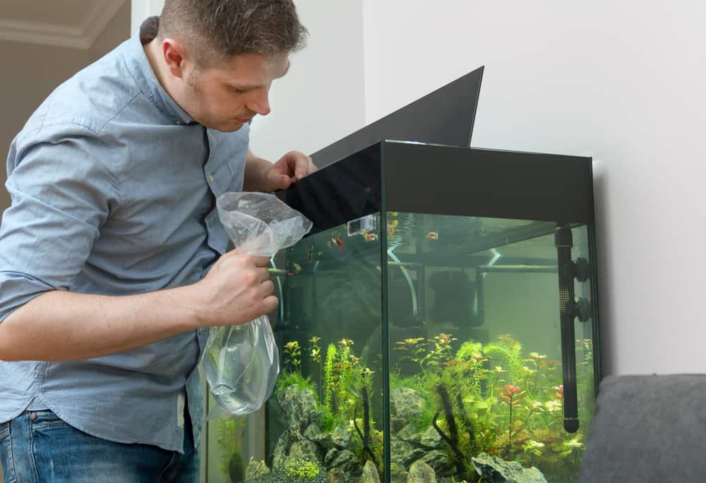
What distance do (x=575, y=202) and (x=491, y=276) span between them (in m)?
0.28

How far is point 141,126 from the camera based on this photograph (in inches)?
57.7

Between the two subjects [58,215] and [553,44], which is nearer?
[58,215]

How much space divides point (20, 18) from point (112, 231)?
4.04m

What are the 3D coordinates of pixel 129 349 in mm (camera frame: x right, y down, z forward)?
(-409, 198, 1486)

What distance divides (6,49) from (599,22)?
4279 mm

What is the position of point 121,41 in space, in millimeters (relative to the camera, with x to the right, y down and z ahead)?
(-1340, -1156, 4691)

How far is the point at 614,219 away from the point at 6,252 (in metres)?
1.23

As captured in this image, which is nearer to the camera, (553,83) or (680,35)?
(680,35)

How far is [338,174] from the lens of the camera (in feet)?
5.53

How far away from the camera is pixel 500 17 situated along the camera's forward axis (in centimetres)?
222

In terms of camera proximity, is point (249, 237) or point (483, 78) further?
point (483, 78)

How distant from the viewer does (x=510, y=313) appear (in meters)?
1.65

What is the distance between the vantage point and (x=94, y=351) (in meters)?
1.33

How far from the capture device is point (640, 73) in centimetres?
173

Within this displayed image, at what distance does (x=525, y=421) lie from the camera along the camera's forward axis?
165cm

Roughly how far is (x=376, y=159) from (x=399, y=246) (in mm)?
172

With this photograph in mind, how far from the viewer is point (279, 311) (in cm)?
192

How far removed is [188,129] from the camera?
1547mm

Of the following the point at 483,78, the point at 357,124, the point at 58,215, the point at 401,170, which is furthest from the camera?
the point at 357,124

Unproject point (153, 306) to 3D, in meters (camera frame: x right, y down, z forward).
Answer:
(-0.33, 0.11, 1.34)

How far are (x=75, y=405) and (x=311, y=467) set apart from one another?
53 cm

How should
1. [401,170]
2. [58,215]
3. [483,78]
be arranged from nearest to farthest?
1. [58,215]
2. [401,170]
3. [483,78]
